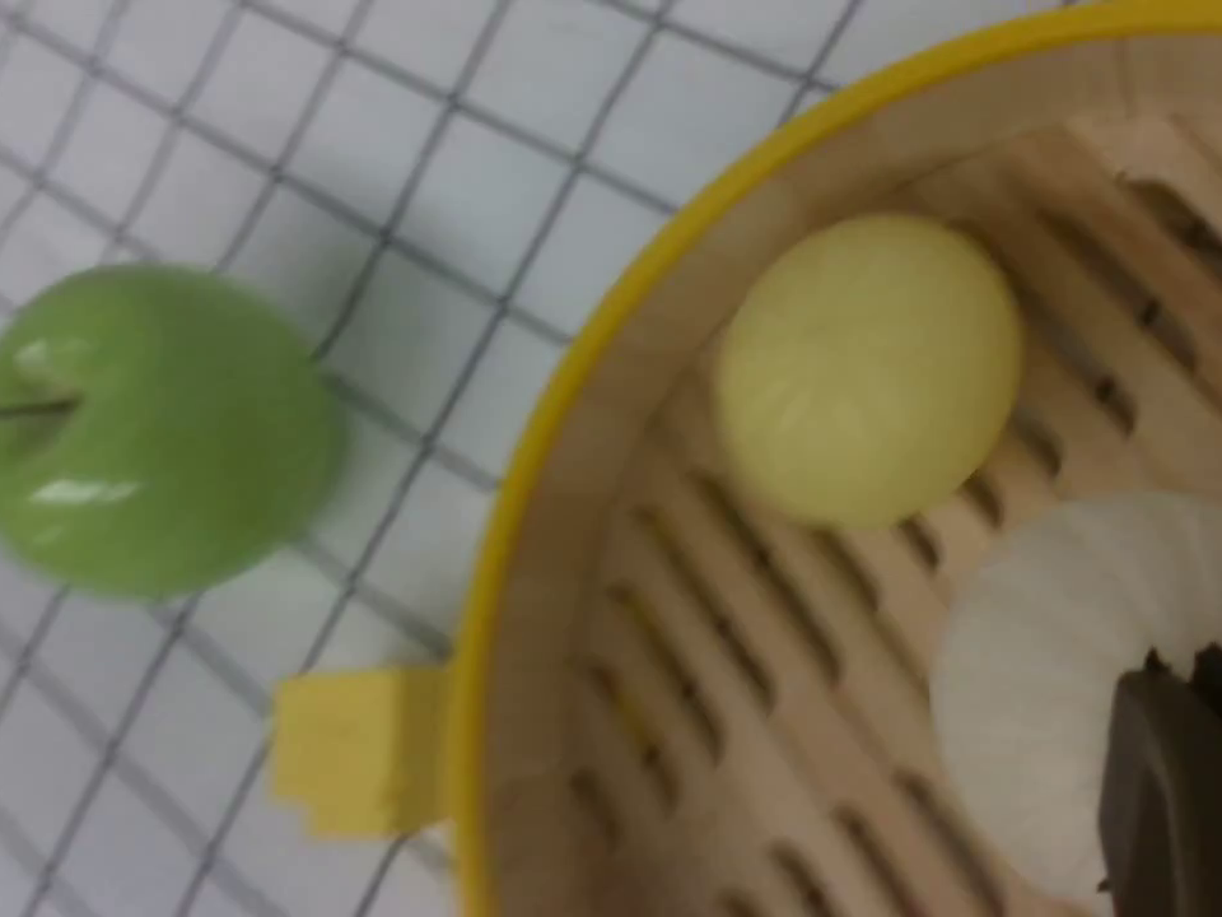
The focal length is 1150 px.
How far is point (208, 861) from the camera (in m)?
0.349
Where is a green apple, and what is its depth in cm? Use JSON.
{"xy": [153, 437], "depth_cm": 27.3}
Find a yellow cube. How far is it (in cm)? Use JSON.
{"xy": [357, 717], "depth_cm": 26.7}
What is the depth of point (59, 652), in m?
0.391
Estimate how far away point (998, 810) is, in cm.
12.9
